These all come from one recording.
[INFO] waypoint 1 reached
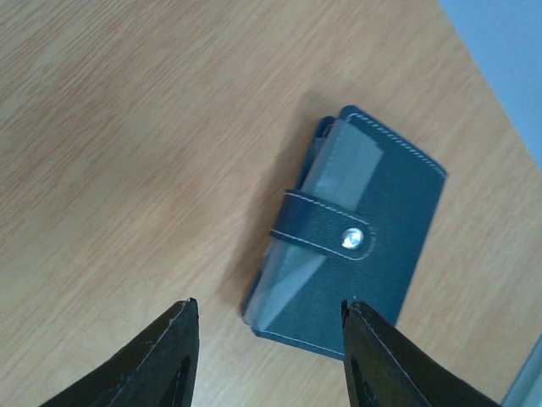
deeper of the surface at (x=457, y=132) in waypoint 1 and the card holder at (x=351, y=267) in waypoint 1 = surface at (x=457, y=132) in waypoint 1
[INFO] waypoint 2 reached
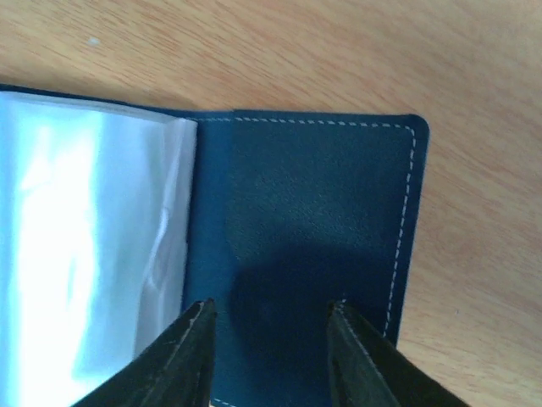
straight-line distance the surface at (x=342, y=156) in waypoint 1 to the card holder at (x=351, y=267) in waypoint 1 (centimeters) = 4.9
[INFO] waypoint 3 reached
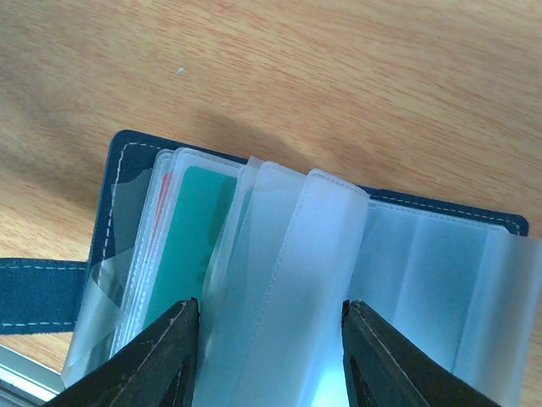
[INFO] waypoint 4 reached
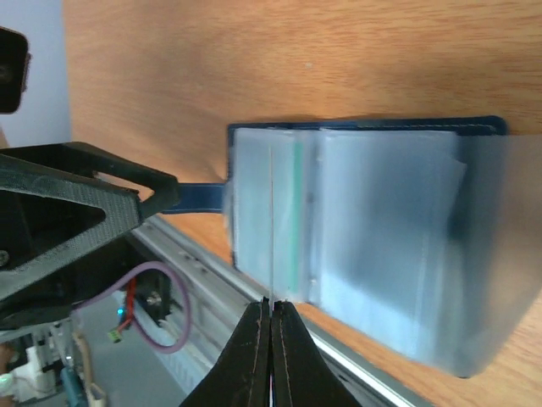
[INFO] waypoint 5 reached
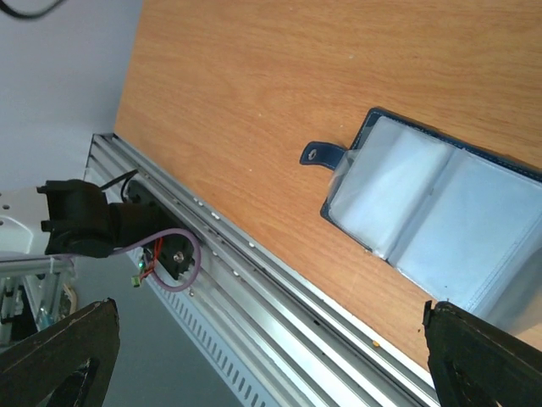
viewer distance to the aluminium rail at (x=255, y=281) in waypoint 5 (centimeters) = 36.1
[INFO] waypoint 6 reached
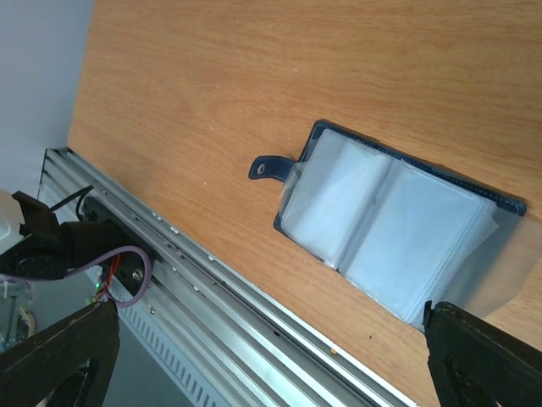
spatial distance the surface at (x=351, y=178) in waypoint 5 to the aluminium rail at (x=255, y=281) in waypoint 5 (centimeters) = 15.9
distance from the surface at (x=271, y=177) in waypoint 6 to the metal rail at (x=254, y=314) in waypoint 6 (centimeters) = 13.9
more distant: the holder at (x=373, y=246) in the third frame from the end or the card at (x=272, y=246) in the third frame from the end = card
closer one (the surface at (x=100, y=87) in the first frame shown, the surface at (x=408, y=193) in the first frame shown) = surface at (x=100, y=87) in the first frame shown
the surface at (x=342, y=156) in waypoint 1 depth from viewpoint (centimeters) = 14.2
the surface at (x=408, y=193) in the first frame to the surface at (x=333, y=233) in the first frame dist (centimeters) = 4.7
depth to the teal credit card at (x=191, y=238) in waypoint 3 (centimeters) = 9.7
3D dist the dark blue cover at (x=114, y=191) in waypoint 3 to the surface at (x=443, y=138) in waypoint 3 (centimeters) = 12.3
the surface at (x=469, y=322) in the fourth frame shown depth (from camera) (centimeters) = 12.1
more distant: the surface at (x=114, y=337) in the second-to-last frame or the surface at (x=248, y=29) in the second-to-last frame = surface at (x=248, y=29) in the second-to-last frame
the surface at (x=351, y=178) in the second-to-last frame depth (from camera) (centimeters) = 27.5
